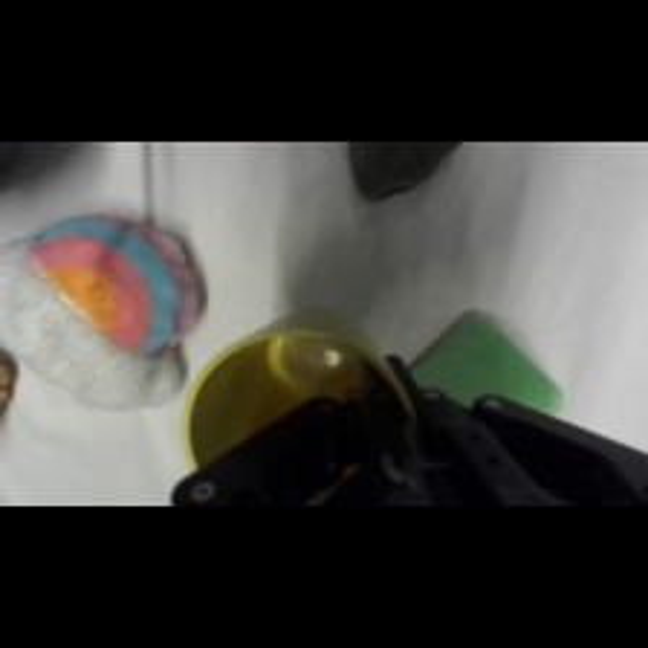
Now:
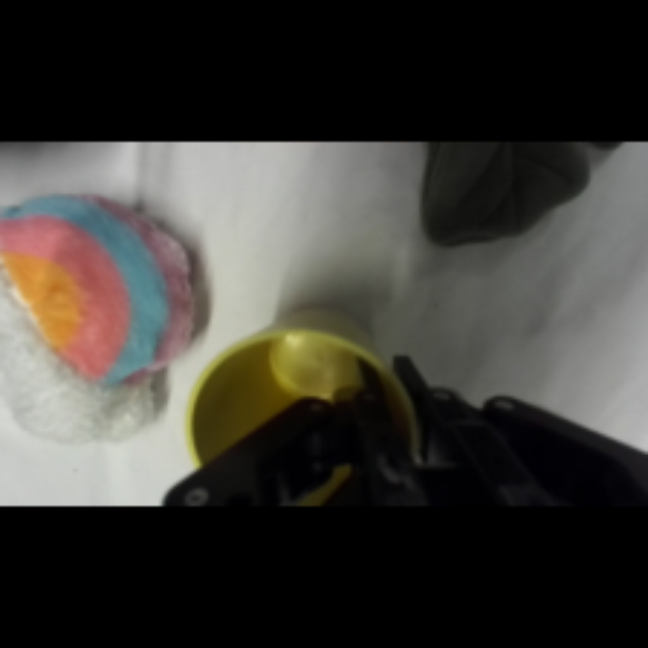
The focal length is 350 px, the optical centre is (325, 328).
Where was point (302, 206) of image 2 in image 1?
[261, 191]
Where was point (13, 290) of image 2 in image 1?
[60, 295]
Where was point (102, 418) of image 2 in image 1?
[145, 384]
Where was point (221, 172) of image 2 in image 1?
[192, 175]
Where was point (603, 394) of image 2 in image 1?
[517, 289]
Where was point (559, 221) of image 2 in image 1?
[457, 164]
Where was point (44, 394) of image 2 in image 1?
[101, 369]
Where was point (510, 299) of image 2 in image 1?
[434, 231]
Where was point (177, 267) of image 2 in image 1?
[176, 257]
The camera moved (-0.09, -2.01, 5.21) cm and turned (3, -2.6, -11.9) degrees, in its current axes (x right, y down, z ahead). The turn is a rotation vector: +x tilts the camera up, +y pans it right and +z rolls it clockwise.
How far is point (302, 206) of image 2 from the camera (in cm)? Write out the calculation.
In image 1: (261, 191)
Lens distortion: small
With the camera's turn undone = (261, 191) rotated by (-3, 2.6, 11.9) degrees = (305, 204)
Disparity in x = 305 − 302 = 3 px, too small to triangulate
Depth by eye ≈ 17.7 cm
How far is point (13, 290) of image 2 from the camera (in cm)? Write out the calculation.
In image 1: (60, 295)
Lens distortion: small
With the camera's turn undone = (60, 295) rotated by (-3, 2.6, 11.9) degrees = (96, 264)
Disparity in x = 96 − 13 = 83 px
Pixels from centre = 96 − 325 = -229 px
Depth = (focal length × move right − pixels from centre × move ahead) / disparity = (350 × (-0.09) − (-229) × 5.21) / 83 = (-31.5 − (-1193.09)) / 83 = 1161.59 / 83 = 14.0 cm
